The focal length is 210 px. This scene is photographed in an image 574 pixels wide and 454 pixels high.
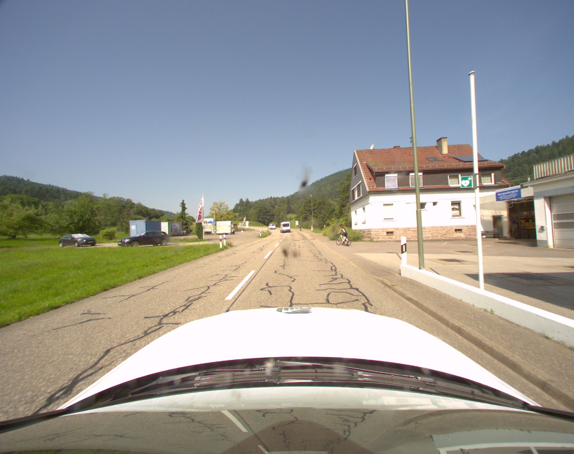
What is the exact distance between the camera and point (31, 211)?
3219 centimetres

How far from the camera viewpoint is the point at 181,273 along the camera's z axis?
25.6 ft

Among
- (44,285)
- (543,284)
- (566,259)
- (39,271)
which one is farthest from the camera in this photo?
(39,271)

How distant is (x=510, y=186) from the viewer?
17.1 meters

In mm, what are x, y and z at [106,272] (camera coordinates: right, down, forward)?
(-7868, 1953, 9151)

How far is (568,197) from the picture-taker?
39.4 ft

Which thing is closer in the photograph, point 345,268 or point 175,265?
point 345,268

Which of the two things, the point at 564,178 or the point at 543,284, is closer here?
the point at 543,284

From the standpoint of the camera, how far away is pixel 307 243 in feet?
59.9

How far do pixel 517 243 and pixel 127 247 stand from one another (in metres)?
30.3

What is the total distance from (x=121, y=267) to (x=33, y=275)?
2703 mm

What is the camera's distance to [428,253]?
1129cm

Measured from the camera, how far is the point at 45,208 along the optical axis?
35.1 m

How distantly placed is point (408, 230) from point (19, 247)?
4107 centimetres

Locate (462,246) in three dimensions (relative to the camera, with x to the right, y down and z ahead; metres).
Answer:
(11.93, 1.45, 14.93)

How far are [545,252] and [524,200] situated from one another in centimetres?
1229

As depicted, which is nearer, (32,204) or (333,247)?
(333,247)

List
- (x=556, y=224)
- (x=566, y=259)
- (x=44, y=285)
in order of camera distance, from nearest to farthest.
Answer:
(x=44, y=285), (x=566, y=259), (x=556, y=224)

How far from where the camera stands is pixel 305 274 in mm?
6723

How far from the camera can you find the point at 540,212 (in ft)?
43.0

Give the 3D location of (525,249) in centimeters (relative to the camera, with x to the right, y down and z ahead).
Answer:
(1351, 133, 1236)

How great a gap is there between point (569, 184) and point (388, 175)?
11.2 metres

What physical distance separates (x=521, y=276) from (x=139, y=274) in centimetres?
1204
